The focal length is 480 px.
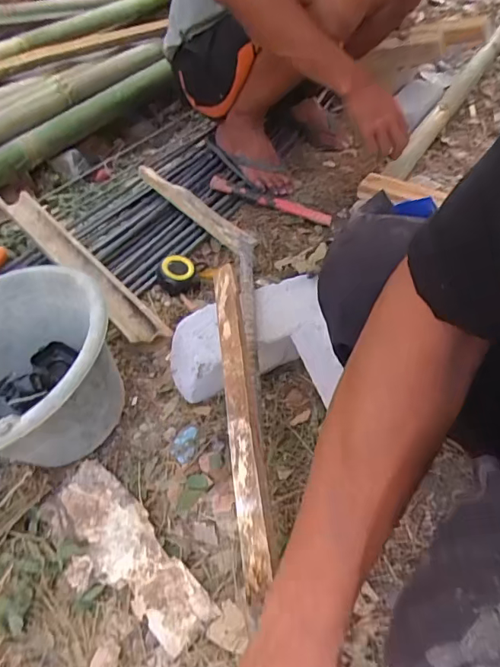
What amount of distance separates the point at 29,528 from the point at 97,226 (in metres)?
0.650

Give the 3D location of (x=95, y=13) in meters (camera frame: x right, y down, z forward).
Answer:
(-0.429, -0.889, 1.345)

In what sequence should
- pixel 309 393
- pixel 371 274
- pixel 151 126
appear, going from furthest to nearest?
pixel 151 126 → pixel 309 393 → pixel 371 274

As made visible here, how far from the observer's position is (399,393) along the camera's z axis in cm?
28.6

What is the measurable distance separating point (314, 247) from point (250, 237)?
5.27 inches

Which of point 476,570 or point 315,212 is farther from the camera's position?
point 315,212

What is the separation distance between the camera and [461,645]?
0.158 meters

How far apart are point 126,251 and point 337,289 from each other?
0.618m

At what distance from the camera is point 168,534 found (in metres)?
0.567

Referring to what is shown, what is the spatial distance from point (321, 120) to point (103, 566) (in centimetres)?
123.5

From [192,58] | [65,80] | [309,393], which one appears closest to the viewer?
[309,393]

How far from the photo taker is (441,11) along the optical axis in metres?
2.114

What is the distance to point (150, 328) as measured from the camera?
0.747 metres

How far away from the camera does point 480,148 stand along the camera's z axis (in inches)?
51.21

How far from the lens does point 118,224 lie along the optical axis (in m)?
1.001

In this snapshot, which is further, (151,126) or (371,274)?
(151,126)

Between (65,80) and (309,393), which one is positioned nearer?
(309,393)

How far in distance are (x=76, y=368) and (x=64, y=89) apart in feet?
3.258

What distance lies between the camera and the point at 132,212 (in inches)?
39.96

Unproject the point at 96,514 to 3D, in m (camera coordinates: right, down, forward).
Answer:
(-0.182, 0.214, 0.572)

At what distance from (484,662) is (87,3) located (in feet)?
5.527

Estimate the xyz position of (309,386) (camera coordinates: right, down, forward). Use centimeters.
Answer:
(9.1, 8.1, 73.3)

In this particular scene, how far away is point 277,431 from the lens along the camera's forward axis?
2.187ft
